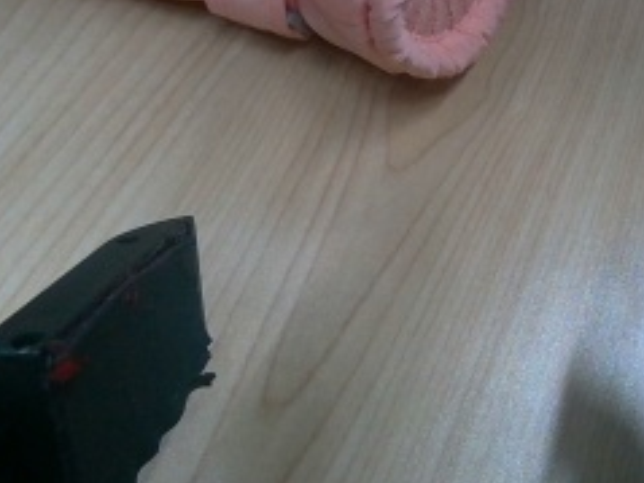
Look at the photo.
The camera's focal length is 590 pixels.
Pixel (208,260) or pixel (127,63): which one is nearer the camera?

Pixel (208,260).

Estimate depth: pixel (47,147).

About 5.7 inches.

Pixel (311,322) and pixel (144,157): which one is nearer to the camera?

Pixel (311,322).

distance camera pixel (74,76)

About 6.1 inches.

